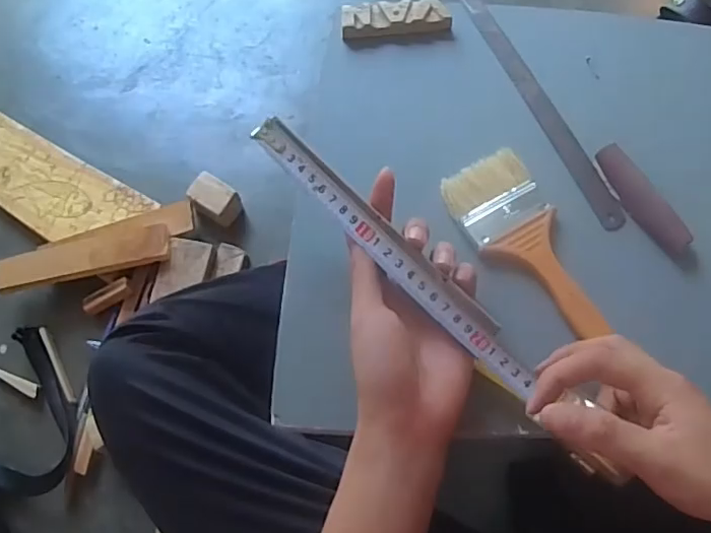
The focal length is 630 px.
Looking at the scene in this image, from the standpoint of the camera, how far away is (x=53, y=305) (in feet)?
2.269

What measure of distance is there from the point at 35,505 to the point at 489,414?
1.802 feet

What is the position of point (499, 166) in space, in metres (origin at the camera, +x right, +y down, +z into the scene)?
(0.108, -0.076, 0.461)

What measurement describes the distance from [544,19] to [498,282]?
0.284m

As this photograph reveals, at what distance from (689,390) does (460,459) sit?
0.313 meters

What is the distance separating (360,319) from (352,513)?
118mm

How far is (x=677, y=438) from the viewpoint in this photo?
0.284 m

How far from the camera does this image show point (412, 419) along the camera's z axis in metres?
0.359

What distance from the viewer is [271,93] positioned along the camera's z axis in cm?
81.2

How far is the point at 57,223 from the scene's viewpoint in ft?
2.370

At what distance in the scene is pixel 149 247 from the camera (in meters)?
0.675

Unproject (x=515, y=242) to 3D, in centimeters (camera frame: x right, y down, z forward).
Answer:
(11.2, -1.7, 43.1)

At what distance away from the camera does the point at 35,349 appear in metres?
0.673

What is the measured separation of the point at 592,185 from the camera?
0.454m

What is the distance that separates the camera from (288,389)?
41.5 centimetres

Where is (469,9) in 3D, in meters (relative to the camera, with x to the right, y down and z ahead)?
(0.100, -0.240, 0.545)

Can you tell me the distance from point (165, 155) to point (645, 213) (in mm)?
592

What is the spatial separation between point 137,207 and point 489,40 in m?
0.453
